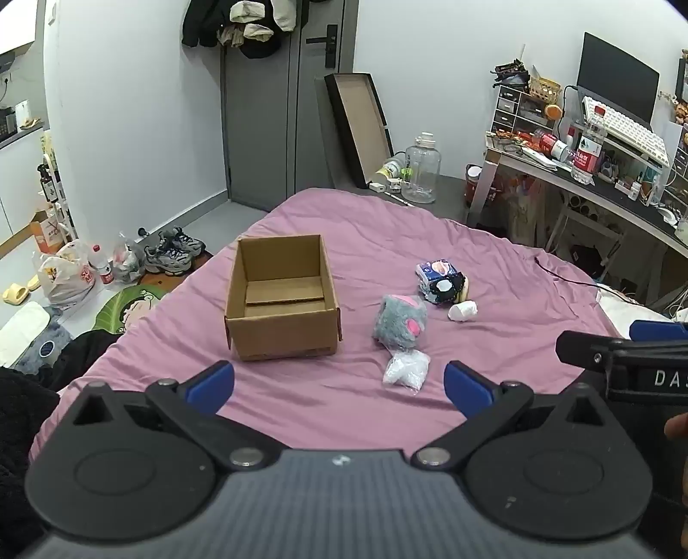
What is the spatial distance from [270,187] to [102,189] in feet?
3.07

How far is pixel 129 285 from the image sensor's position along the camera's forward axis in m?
1.23

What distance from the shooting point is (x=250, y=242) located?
1.832ft

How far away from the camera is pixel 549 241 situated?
1012mm

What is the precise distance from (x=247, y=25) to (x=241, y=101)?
539 millimetres

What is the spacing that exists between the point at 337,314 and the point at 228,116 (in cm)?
165.2

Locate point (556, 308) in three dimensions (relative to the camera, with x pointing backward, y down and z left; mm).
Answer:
(-583, 50, -471)

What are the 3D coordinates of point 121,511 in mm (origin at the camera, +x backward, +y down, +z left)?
(-34, 39, 38)

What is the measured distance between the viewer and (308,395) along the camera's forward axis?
0.42 metres

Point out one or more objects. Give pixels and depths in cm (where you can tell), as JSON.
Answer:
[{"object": "big clear jug", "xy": [424, 171]}, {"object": "cluttered desk", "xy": [602, 171], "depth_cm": 80.6}, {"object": "blue tissue pack", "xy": [437, 270], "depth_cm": 63.3}, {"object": "small white wad", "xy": [462, 310], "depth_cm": 51.0}, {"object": "open cardboard box", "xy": [282, 296], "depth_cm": 57.7}, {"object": "pink bedsheet", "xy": [387, 240], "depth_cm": 74.4}]

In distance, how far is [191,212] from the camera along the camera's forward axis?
165.6 centimetres

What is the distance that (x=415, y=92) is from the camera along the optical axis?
3.633ft

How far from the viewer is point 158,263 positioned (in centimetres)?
127.0

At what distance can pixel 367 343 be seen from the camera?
50.1cm

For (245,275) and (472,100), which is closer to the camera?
(245,275)

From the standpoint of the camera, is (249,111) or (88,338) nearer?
(88,338)

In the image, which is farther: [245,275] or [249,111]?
[249,111]

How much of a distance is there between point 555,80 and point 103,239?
2.02 metres
